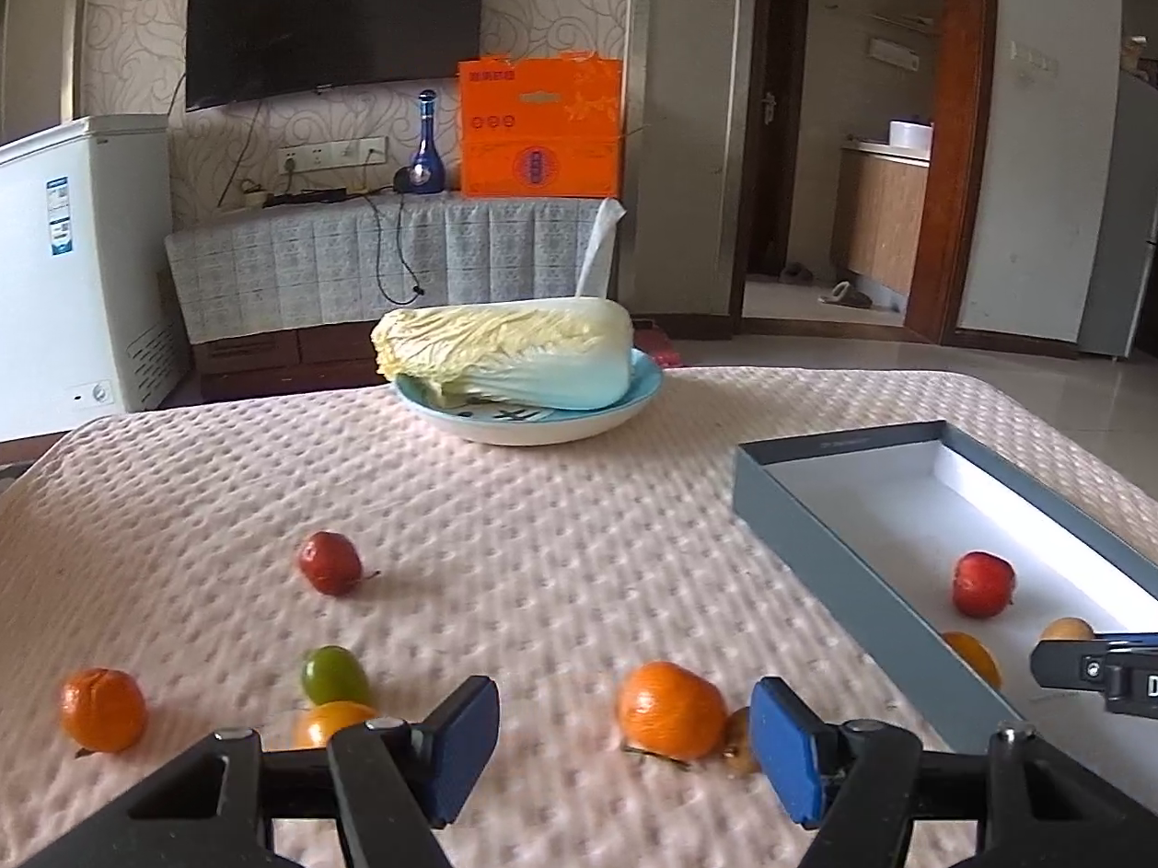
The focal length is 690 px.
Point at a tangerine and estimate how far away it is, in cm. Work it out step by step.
Location: (670, 707)
Edges: (617, 697), (731, 728)
Apparent size = √((731 − 617)² + (728 − 697)²) = 118 px
True size ≈ 4.3 cm
Depth = focal length × true size / apparent size = 690 × 4.3 / 118 = 25.1 cm
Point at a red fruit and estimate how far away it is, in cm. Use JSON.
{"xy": [330, 562], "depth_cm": 31.1}
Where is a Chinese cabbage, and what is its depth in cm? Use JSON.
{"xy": [504, 352], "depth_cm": 47.2}
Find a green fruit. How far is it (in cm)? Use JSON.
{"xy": [334, 675], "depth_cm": 25.0}
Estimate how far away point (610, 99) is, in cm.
145.7
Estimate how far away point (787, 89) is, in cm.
296.2
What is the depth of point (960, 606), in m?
0.321
